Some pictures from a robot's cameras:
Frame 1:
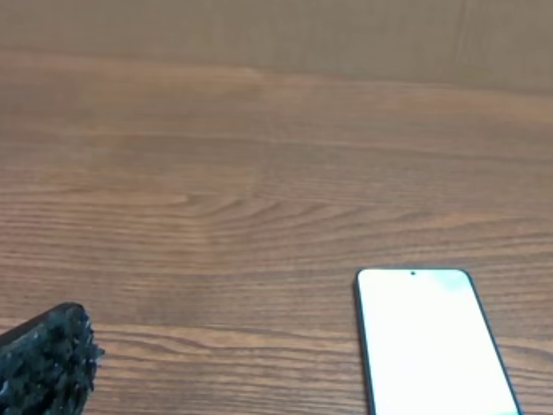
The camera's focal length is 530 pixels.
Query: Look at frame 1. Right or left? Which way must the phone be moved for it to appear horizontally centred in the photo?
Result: Left
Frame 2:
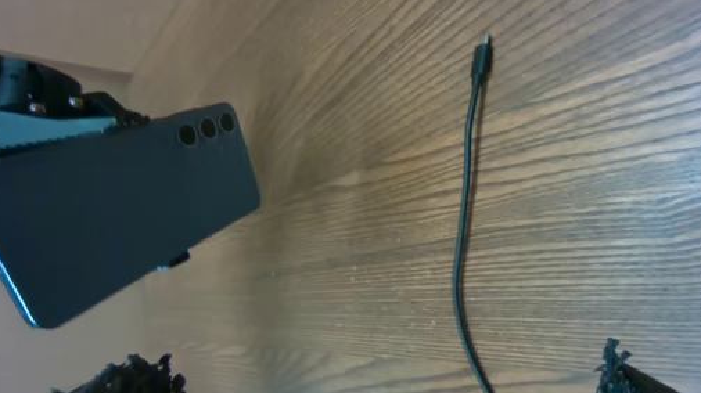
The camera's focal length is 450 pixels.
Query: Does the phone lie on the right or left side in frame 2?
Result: Left
